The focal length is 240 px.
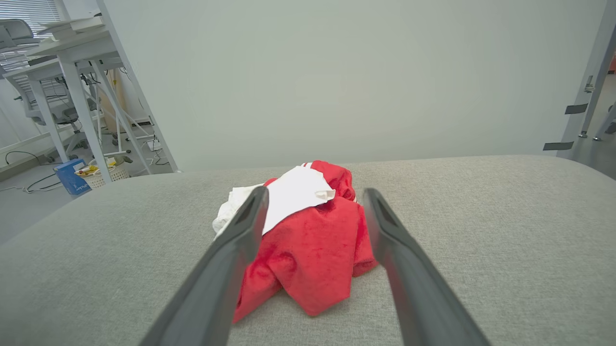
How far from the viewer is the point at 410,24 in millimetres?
510

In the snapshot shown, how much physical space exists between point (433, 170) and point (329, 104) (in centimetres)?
33.5

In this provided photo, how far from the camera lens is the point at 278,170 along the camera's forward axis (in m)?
0.490

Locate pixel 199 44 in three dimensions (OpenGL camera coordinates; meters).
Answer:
(-0.294, 0.349, -0.633)

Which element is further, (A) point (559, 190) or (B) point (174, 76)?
(B) point (174, 76)

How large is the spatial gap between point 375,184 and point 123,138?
2923 millimetres

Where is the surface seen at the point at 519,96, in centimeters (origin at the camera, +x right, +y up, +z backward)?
(49.0, 17.6, -53.1)

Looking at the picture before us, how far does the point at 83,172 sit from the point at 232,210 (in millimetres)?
1554

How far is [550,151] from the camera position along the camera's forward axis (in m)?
0.572

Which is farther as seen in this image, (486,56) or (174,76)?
(174,76)

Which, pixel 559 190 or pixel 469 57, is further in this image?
pixel 469 57

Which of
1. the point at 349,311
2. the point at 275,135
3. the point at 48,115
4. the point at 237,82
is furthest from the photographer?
the point at 48,115

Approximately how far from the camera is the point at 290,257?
217mm

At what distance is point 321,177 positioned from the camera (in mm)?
271

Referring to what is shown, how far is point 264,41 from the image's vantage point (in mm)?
594

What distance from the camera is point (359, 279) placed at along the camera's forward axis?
0.768 feet

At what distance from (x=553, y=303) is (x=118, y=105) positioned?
1783 mm

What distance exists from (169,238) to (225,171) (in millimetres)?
215

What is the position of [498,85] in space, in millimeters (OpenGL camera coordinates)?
(437, 200, -528)

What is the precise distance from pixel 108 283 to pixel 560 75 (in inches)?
35.27

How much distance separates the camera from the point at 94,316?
0.242 metres

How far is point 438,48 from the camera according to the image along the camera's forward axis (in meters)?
0.520

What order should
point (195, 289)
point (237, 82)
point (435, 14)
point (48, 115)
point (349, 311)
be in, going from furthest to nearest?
point (48, 115)
point (237, 82)
point (435, 14)
point (349, 311)
point (195, 289)
